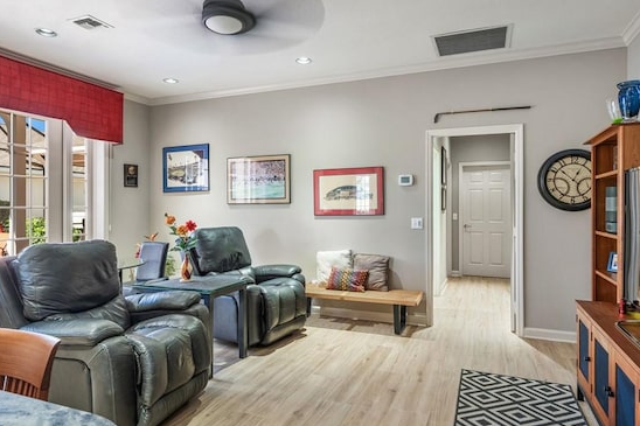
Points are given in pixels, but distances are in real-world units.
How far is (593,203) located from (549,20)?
1.47m

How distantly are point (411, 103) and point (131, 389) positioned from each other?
11.8ft

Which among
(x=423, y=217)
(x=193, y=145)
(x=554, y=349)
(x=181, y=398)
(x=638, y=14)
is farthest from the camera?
(x=193, y=145)

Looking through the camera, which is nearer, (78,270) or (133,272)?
(78,270)

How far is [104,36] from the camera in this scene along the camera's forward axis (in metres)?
3.41

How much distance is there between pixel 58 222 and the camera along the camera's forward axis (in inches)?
173

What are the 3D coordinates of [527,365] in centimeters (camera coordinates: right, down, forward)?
(165, 122, 331)

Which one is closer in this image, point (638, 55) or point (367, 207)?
point (638, 55)

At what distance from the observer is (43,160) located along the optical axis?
4.26m

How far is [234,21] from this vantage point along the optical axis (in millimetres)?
2690

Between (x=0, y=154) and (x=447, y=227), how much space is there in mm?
6435

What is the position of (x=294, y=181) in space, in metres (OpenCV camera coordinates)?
(-0.30, -0.38, 4.86)

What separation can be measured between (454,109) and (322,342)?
2666mm

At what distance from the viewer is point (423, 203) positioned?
170 inches

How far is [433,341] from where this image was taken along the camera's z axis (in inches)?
153

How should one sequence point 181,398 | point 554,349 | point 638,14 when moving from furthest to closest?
point 554,349 > point 638,14 > point 181,398

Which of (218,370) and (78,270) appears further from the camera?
(218,370)

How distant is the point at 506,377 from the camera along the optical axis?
10.1 feet

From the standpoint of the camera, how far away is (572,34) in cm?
348

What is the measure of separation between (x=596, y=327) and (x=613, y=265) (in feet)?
2.38

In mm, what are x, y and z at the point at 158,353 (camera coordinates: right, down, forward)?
(-885, 765, 2239)

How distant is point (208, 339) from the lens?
2.78 metres

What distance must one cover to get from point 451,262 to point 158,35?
6162 mm
